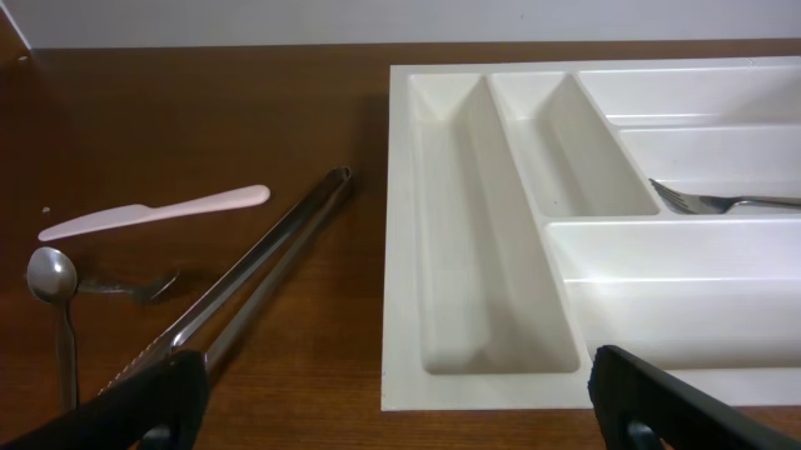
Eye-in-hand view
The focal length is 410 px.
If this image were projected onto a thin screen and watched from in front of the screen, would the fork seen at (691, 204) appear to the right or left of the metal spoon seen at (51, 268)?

right

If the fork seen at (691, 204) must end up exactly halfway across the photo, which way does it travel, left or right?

left

